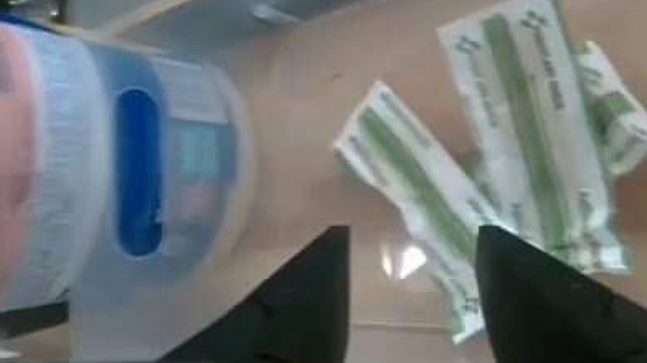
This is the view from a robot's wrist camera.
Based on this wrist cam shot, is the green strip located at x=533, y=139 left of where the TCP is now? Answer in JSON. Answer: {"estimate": false}
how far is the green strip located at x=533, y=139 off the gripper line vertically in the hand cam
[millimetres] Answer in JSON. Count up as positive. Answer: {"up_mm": 6}
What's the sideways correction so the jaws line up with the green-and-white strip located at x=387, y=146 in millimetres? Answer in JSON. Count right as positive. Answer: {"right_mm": -5}
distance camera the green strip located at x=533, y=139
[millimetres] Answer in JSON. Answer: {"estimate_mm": 151}
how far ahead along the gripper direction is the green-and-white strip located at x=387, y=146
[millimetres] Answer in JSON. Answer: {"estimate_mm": 78}
